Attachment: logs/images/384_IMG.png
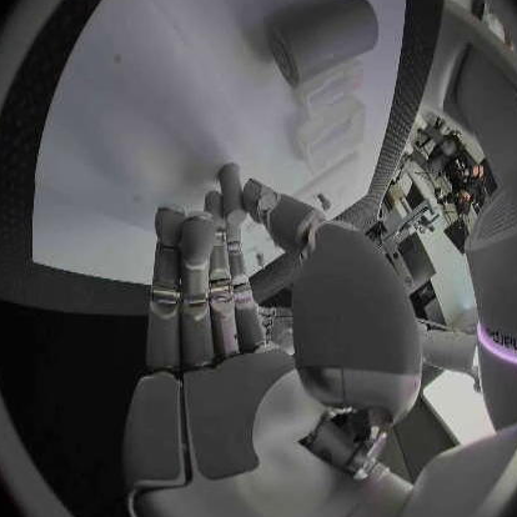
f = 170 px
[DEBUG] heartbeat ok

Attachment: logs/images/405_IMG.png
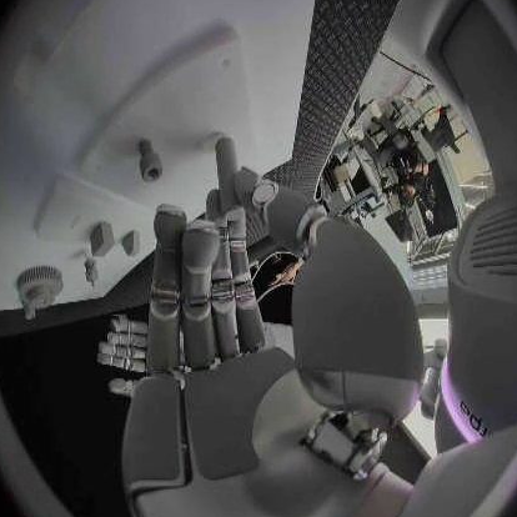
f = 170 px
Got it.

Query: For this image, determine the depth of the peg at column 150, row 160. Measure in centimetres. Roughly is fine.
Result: 8 centimeters.
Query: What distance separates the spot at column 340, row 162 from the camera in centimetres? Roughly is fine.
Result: 108 centimeters.
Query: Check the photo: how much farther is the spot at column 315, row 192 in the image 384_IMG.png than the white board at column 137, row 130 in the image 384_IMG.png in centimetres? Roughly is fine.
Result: 14 centimeters.
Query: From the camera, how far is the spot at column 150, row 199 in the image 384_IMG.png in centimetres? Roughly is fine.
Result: 12 centimeters.
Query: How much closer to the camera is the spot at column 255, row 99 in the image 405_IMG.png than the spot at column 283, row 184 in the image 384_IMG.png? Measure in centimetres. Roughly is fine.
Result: 8 centimeters.
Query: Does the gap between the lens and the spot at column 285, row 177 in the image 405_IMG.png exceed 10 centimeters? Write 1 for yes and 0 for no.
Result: 1
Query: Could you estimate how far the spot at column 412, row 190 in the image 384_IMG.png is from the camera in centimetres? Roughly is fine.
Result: 96 centimeters.
